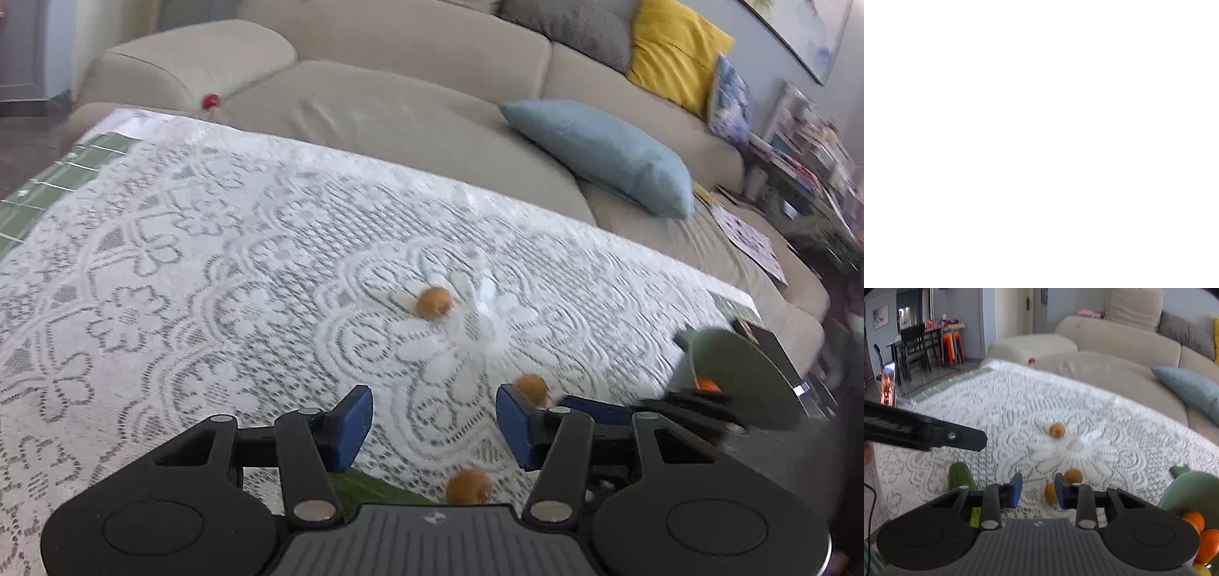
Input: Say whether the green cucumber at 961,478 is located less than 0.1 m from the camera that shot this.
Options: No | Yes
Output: No
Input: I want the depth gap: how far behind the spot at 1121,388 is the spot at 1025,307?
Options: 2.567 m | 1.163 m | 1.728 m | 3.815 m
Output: 1.728 m
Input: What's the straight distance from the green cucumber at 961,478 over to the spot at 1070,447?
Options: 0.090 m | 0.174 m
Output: 0.174 m
